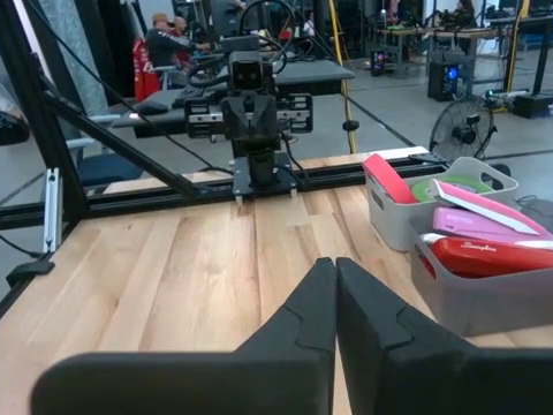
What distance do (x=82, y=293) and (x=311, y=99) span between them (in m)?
0.420

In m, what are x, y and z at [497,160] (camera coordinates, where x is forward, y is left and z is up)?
(2.932, -1.810, 0.382)

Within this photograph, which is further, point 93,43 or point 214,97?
point 93,43

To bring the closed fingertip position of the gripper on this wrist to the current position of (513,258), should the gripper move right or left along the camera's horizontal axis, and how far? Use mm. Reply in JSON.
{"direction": "right", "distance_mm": 242}

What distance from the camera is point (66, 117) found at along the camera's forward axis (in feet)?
2.156

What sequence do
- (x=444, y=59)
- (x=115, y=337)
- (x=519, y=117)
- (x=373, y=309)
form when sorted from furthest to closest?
(x=444, y=59) > (x=519, y=117) > (x=115, y=337) > (x=373, y=309)

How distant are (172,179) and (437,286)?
1.695 feet

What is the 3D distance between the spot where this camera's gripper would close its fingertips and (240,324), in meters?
0.356

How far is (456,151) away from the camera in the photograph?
271.2 cm

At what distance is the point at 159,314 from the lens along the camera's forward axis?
0.470 metres

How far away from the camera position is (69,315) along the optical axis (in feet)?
1.602

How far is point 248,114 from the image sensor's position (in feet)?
1.762

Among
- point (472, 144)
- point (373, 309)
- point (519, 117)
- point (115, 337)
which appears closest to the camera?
point (373, 309)

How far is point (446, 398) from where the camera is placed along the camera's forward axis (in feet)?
0.139

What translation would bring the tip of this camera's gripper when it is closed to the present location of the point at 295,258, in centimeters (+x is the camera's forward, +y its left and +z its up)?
(43.6, -1.1, -5.5)

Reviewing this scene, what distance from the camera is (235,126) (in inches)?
20.74

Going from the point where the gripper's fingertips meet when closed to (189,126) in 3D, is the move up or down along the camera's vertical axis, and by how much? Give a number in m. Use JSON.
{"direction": "up", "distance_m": 0.135}

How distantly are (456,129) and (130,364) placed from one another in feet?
9.802

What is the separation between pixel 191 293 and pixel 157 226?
22.6 centimetres

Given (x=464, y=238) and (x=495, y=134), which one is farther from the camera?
(x=495, y=134)

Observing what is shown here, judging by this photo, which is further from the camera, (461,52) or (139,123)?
(461,52)

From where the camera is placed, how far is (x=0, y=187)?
3.275 m

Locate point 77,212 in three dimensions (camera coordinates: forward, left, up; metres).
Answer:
(0.731, 0.375, -0.010)

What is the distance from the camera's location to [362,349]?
7.5 cm

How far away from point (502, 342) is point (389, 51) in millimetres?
6417

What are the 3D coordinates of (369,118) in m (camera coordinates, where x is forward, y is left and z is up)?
(4.384, -1.110, 1.061)

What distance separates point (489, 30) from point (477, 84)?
27.65 inches
